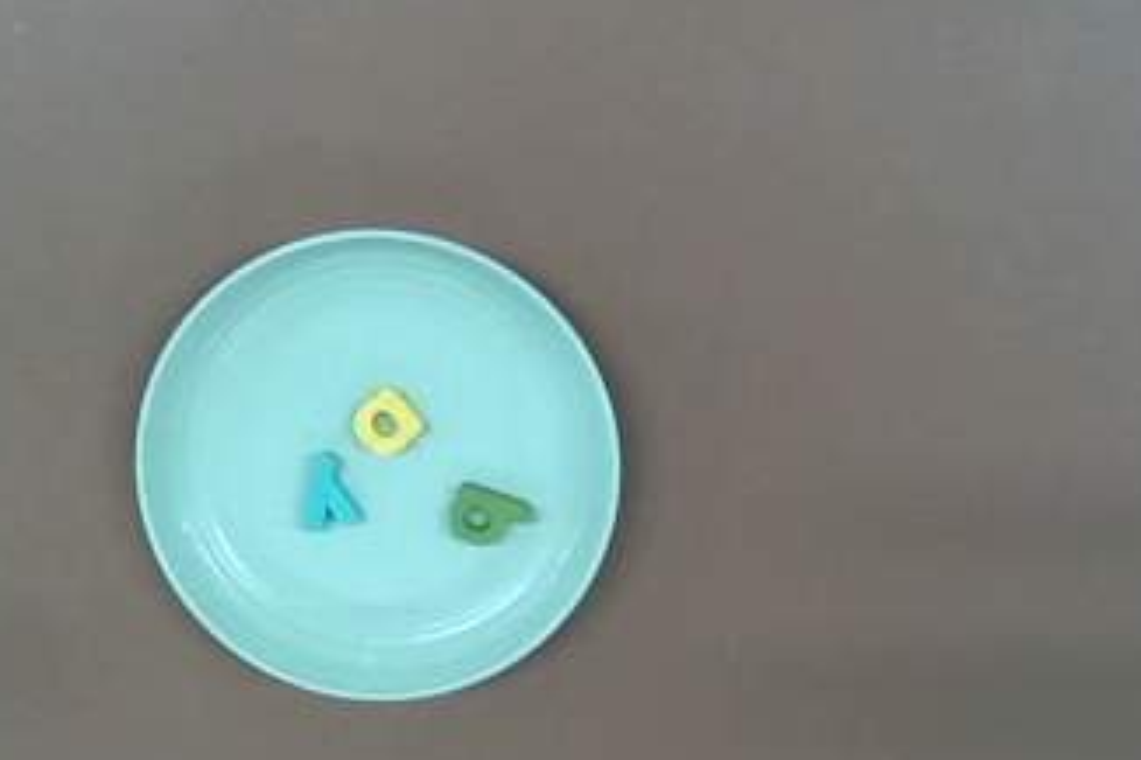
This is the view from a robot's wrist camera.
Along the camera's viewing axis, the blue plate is 58.4 cm out.
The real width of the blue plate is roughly 19.7 cm.
